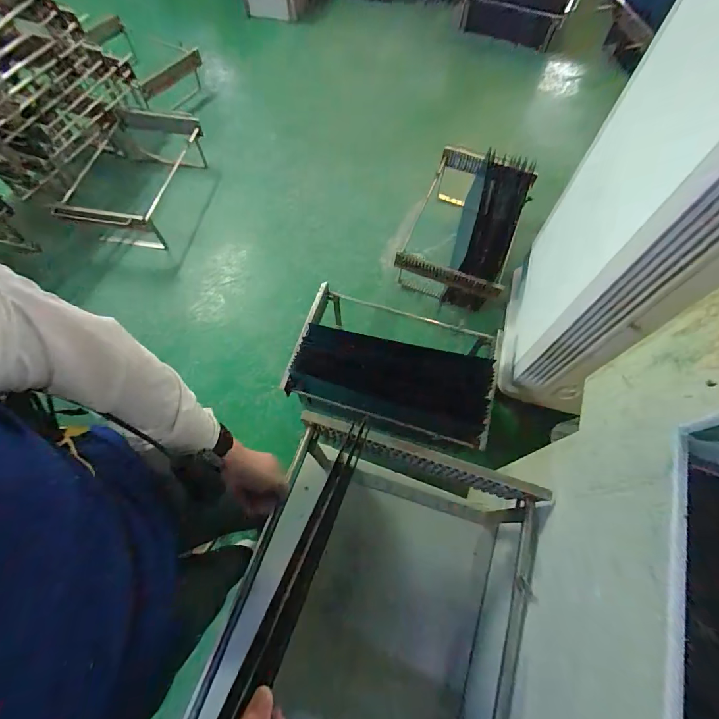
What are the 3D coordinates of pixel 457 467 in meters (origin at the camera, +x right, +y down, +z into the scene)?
(0.157, 0.174, 0.602)

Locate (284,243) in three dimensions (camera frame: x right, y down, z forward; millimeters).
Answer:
(-404, -619, 2007)

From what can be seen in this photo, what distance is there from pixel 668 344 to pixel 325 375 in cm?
94.2

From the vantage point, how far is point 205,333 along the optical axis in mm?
1584

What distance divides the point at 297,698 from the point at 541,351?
102.2 centimetres

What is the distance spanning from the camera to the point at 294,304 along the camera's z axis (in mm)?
1820

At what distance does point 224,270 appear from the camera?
70.61 inches

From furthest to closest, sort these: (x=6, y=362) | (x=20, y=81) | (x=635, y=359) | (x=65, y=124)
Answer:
(x=65, y=124), (x=20, y=81), (x=635, y=359), (x=6, y=362)

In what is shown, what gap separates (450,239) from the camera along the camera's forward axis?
1731mm

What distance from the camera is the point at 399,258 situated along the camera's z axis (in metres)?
1.559

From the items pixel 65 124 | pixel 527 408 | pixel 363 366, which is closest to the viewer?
pixel 363 366

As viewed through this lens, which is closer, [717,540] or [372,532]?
[717,540]

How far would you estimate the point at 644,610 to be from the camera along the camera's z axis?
1.107 feet

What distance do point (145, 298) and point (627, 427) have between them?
5.956 ft

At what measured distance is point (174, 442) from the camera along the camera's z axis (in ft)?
1.409

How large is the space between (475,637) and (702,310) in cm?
68.6

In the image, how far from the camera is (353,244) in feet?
6.493

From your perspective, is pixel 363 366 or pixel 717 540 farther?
pixel 363 366

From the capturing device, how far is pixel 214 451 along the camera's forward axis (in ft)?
1.544

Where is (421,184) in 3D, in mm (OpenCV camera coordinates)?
(315, -895, 1917)

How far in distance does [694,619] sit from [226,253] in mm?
2008

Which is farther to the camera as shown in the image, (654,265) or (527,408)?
(527,408)

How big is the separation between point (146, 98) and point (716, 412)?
276.4 cm
